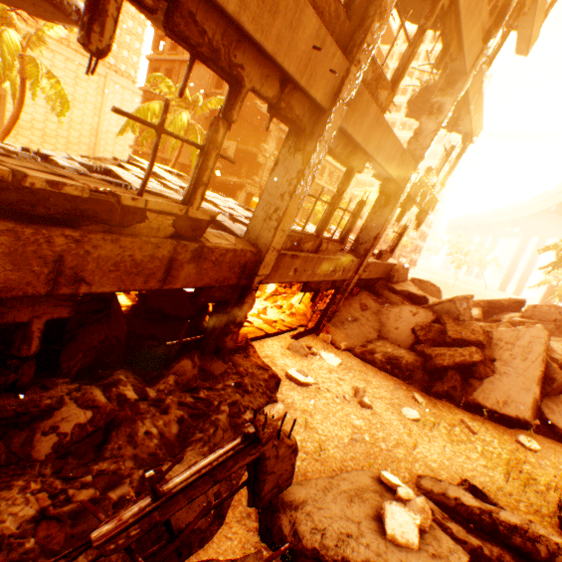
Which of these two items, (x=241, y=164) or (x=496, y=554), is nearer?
(x=496, y=554)

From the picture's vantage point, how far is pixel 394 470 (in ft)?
17.3

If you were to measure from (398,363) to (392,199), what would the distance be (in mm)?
4725

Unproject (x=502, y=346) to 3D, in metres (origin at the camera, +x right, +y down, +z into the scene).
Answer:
(6.74, 2.00, 9.46)

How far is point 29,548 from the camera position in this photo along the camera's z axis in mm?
2656

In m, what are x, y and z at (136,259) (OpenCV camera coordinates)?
(-1.62, -0.24, 3.64)

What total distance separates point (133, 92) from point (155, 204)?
84324 millimetres

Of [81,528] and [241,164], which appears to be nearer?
[81,528]

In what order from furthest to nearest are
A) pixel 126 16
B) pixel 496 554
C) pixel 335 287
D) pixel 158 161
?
pixel 126 16
pixel 158 161
pixel 335 287
pixel 496 554

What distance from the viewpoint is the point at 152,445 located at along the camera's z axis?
12.7ft

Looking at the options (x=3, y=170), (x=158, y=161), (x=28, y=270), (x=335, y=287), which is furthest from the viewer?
(x=158, y=161)

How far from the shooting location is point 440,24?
242 inches

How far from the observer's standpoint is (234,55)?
3332 millimetres

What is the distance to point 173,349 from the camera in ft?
17.8

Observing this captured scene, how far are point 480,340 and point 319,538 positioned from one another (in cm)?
840

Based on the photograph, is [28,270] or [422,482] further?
[422,482]

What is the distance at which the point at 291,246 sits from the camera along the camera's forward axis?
6.29 meters

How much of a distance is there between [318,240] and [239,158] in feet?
107

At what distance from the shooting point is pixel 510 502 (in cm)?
530

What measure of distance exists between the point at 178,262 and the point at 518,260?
78913 mm

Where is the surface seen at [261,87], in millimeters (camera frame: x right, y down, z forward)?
(-228, -2267, 3780)

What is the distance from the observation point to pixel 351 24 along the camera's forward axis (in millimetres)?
4363

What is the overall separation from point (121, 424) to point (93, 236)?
232 centimetres
